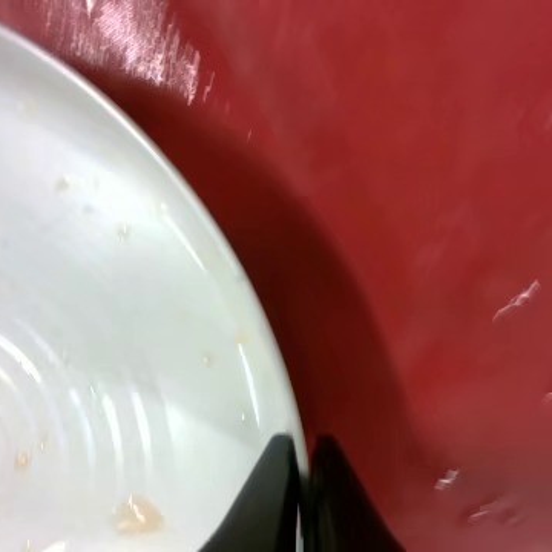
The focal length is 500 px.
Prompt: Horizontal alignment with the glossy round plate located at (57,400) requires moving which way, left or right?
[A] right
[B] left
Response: [B]

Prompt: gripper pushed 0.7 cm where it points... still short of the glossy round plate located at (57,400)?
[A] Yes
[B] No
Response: [A]

